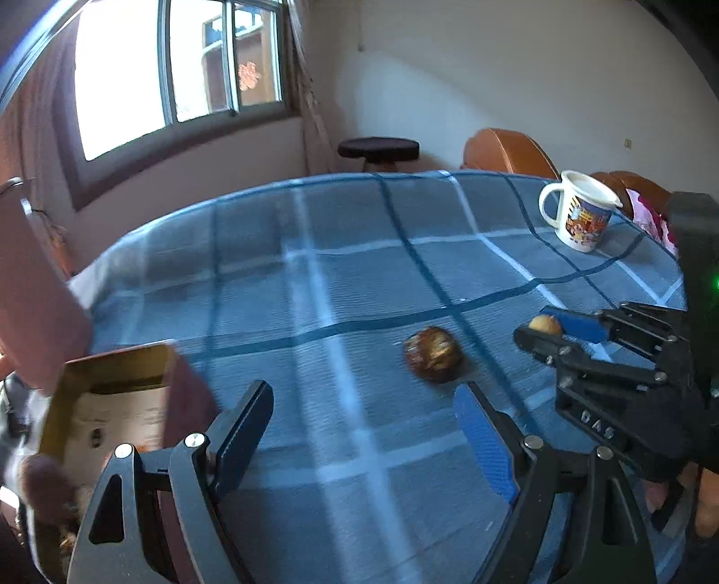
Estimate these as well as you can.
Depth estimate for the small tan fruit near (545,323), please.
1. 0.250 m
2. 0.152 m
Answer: 2.
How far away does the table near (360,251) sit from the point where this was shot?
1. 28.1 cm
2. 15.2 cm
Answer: 1.
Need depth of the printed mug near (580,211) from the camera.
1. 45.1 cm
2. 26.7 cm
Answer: 2.
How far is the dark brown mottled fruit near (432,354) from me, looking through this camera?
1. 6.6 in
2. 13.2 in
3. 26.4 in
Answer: 1.
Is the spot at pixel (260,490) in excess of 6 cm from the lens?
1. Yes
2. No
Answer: 1.
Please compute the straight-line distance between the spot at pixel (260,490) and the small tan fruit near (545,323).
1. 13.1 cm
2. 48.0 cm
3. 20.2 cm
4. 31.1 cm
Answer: 3.
